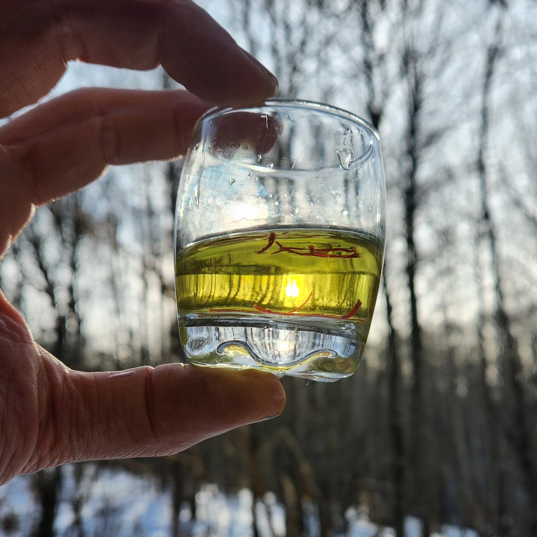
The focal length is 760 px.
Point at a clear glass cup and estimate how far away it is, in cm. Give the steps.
Location: (280, 238)
Edges: (272, 371), (289, 101)
Span in the image = √((289 − 272)² + (371 − 101)²) = 271 px
True span ≈ 6.7 cm
Depth = focal length × true span ÷ span in the image = 760 × 6.7 ÷ 271 = 18.8 cm
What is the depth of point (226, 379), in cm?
20.0
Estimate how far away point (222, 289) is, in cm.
18.1
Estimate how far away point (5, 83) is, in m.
0.21
